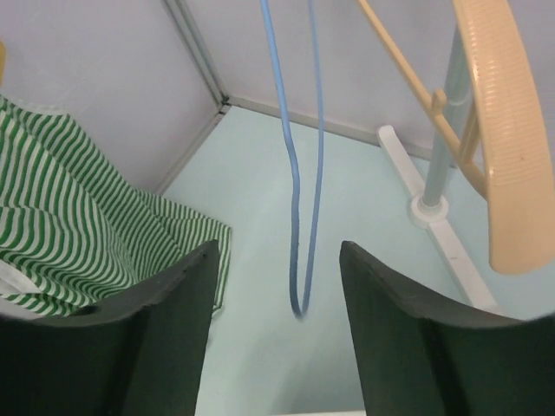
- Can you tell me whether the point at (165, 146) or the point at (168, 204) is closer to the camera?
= point at (168, 204)
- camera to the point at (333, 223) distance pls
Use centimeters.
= 58.6
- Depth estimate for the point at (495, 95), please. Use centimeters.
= 11.9
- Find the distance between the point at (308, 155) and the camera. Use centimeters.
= 67.3
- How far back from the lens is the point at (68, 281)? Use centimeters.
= 34.4
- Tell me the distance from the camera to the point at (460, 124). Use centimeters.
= 36.3
